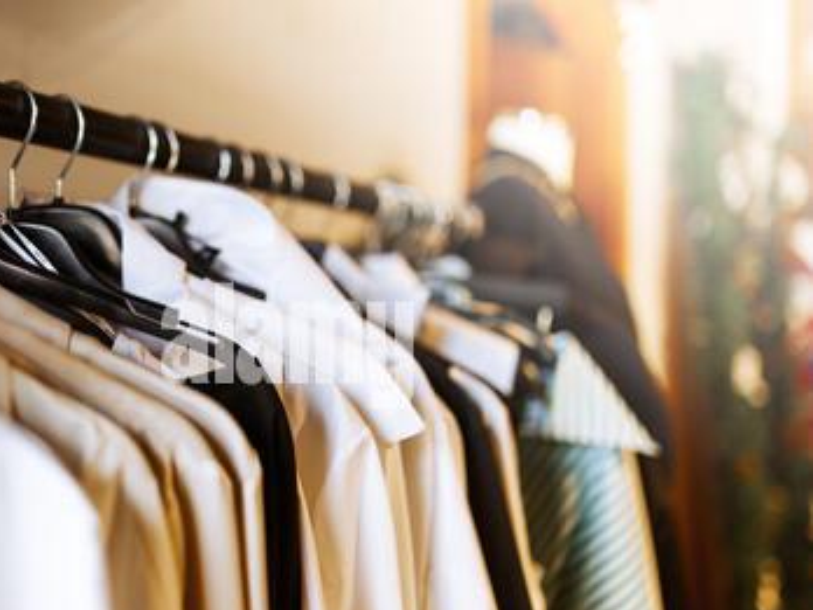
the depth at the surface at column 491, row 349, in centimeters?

178.0 cm.

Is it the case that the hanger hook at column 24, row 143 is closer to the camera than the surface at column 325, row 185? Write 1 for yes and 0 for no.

1

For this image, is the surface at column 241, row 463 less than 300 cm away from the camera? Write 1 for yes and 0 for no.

1

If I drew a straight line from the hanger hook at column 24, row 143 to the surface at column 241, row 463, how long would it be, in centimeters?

34.7 cm.

